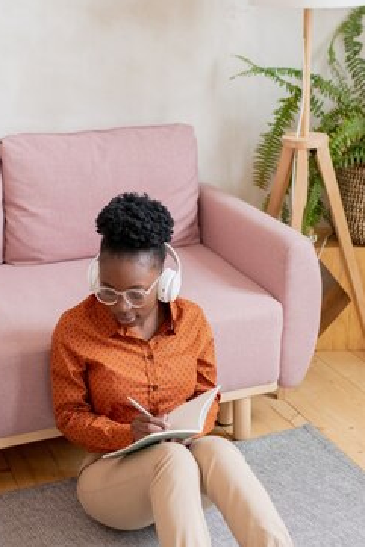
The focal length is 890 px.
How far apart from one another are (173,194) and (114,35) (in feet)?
1.89

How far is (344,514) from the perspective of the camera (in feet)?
7.26

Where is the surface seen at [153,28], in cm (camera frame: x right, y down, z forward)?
(-10, -81, 303)

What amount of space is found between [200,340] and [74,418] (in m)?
0.35

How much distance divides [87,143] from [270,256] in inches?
28.0

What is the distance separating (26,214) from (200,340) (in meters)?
0.85

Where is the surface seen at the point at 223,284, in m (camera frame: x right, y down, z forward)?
(0.12, 0.03, 2.57)

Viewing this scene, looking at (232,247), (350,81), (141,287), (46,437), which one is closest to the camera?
(141,287)

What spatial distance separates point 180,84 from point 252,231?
749mm

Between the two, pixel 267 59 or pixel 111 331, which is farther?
pixel 267 59

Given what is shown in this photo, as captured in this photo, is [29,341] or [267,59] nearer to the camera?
[29,341]

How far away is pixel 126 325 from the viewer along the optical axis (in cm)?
199

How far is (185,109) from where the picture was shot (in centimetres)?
316

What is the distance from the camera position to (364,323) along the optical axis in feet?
10.1

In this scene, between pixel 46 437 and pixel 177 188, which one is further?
pixel 177 188

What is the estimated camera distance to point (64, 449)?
257cm

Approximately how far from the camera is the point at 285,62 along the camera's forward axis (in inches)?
128

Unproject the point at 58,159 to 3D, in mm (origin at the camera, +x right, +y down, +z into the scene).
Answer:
(-380, -346, 2749)

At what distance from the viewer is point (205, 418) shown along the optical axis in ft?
6.32

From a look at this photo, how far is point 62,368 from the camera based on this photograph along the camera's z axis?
6.76ft

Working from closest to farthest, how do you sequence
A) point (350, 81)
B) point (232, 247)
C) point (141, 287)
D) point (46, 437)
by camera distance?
point (141, 287)
point (46, 437)
point (232, 247)
point (350, 81)

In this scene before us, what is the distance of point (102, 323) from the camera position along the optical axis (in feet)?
6.72

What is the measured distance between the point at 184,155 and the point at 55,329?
1.01 meters
